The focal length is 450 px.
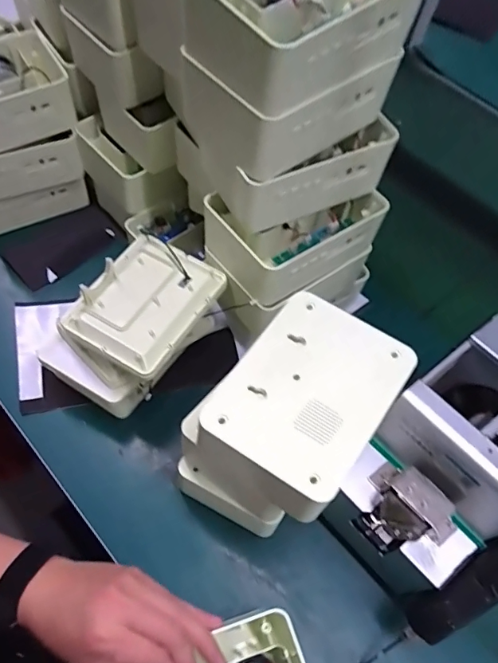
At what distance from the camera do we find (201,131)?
1.442 ft

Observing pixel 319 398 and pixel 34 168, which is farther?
pixel 34 168

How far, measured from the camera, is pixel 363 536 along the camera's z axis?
0.378 m

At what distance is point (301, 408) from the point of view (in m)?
0.306

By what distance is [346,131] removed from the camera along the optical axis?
428 mm

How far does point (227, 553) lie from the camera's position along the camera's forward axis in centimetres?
39.6

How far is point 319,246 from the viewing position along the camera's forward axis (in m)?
0.432

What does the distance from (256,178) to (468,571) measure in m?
0.346

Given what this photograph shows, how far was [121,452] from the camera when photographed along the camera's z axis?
44.3cm

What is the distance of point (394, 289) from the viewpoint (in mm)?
597

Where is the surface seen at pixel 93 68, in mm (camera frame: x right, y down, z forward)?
(-163, -255, 530)

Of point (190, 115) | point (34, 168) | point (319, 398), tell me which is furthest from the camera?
point (34, 168)

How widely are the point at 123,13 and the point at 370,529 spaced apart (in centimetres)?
48.2

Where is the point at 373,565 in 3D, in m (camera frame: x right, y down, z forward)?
(0.110, 0.209, 0.377)

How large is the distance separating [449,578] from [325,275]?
0.287m

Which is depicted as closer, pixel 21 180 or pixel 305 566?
pixel 305 566

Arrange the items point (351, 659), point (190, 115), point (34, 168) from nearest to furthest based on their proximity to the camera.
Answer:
point (351, 659) < point (190, 115) < point (34, 168)

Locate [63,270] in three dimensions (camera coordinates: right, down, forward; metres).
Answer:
(-0.226, -0.066, 0.561)

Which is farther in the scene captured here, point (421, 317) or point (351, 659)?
point (421, 317)

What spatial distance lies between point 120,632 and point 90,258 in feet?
1.434

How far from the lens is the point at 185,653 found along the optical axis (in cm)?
26.6

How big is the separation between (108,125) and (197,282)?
233 mm

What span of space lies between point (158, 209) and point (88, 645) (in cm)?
47.7
